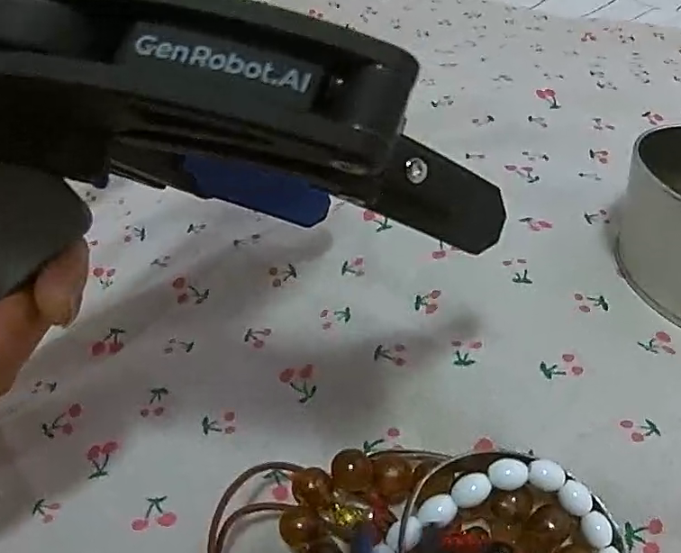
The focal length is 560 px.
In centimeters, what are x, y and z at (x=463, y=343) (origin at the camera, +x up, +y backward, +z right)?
(-2.2, -18.4, 4.2)

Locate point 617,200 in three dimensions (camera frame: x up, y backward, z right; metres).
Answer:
(0.043, -0.246, 0.132)

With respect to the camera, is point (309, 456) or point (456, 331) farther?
point (456, 331)

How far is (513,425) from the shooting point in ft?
0.51

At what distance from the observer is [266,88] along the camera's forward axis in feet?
0.28

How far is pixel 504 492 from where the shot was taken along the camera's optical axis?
0.411 feet

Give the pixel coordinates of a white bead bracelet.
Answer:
(537,485)

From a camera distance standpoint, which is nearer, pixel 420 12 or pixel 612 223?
pixel 612 223

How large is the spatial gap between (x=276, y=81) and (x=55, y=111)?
0.04 meters

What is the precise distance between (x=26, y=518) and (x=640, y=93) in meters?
0.41

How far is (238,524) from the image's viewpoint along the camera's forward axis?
0.488ft

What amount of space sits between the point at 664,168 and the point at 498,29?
0.36m

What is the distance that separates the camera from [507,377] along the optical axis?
16.8 cm

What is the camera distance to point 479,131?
0.996 feet

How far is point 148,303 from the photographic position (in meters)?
0.25

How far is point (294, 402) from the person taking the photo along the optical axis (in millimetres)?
186

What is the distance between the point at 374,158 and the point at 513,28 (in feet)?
1.67
